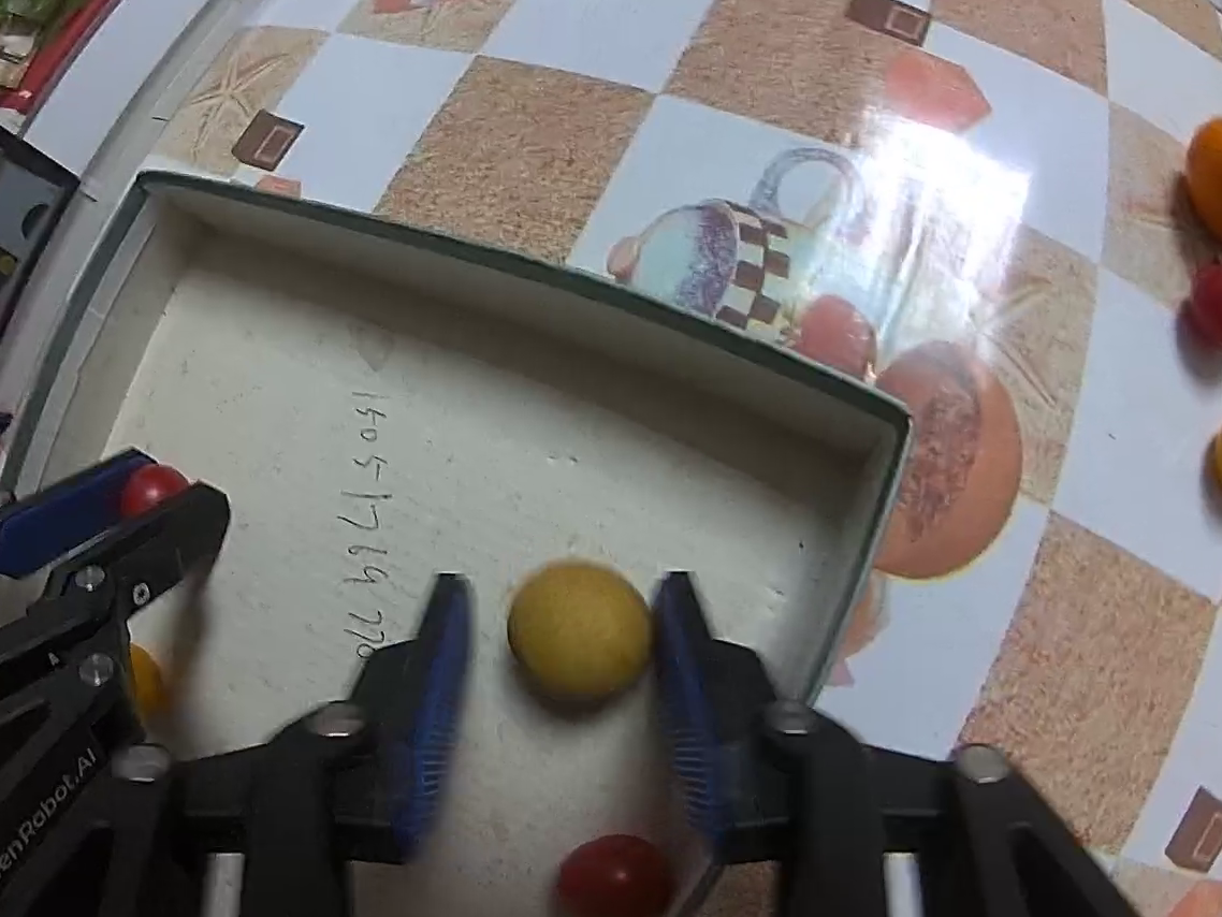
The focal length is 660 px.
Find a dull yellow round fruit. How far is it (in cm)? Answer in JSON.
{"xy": [578, 617], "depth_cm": 10.2}
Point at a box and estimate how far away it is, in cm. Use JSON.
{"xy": [316, 361], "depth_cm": 16.2}
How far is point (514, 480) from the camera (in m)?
0.142
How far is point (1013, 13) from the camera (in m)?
0.142
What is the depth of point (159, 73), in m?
1.093
